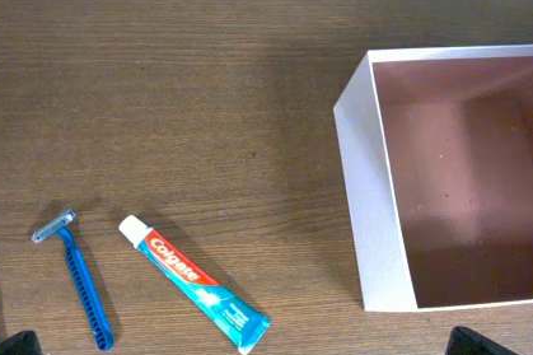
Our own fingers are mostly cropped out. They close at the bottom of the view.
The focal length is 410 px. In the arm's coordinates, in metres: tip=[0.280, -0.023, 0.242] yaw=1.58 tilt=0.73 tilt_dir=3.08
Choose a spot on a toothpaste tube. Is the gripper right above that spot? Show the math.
Toothpaste tube: at (242, 323)
Going straight down, the gripper lands at: (227, 330)
Offset right in the picture ≈ 0.012 m
Offset up in the picture ≈ 0.005 m
Picture right, in the arm's axes = (cos(yaw), sin(yaw)) = (cos(1.58), sin(1.58)) = (-0.009, 1.000)
Picture up, in the arm's axes = (-sin(yaw), cos(yaw)) = (-1.000, -0.009)
Move = offset right × picture right + offset up × picture up = 0.012 × (-0.009, 1.000) + 0.005 × (-1.000, -0.009) = (-0.005, 0.012) m
Target = tip + move = (0.280, -0.023) + (-0.005, 0.012) = (0.275, -0.011) m
Length of the move = √((-0.005)² + 0.012²) = 0.013 m
Lined up (within 0.02 m)? 0.013 < 0.02, so yes
